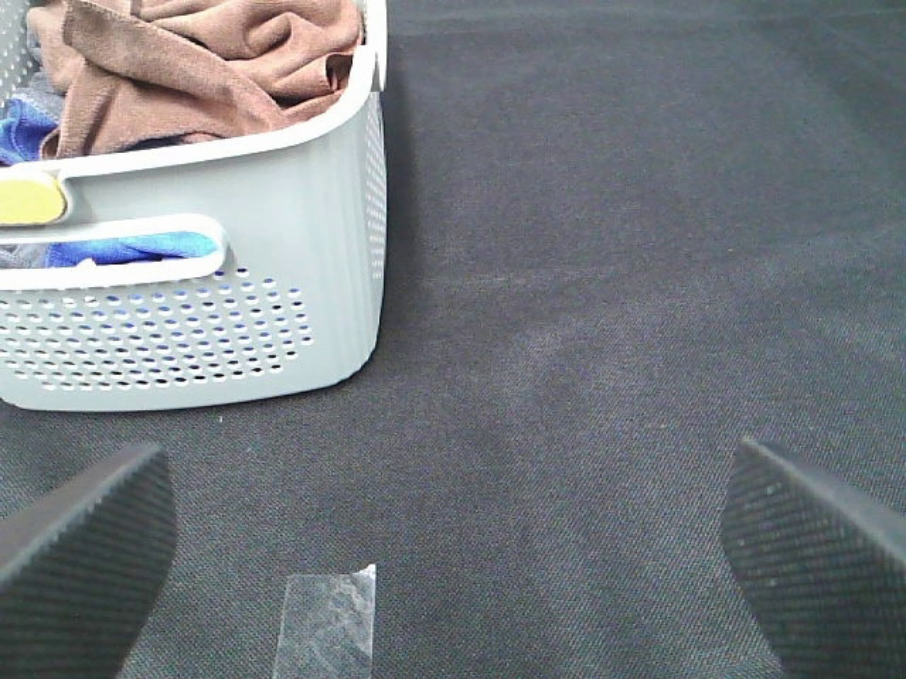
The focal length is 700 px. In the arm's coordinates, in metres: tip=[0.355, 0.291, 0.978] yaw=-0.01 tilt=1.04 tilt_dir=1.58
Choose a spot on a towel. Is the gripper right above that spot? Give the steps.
Towel: at (214, 64)
Where the gripper would land: below the picture
Gap right in the picture ≈ -0.148 m
Gap up in the picture ≈ 0.346 m
Picture right, in the arm's axes = (cos(yaw), sin(yaw)) = (cos(-0.01), sin(-0.01)) = (1.000, -0.010)
Picture up, in the arm's axes = (-sin(yaw), cos(yaw)) = (0.010, 1.000)
Move = gap right × picture right + gap up × picture up = -0.148 × (1.000, -0.010) + 0.346 × (0.010, 1.000) = (-0.145, 0.347) m
Goal = tip + move = (0.355, 0.291) + (-0.145, 0.347) = (0.210, 0.638) m
Length of the move = √((-0.145)² + 0.347²) = 0.376 m
Lined up (within 0.02 m)? 0.376 ≥ 0.02, so no
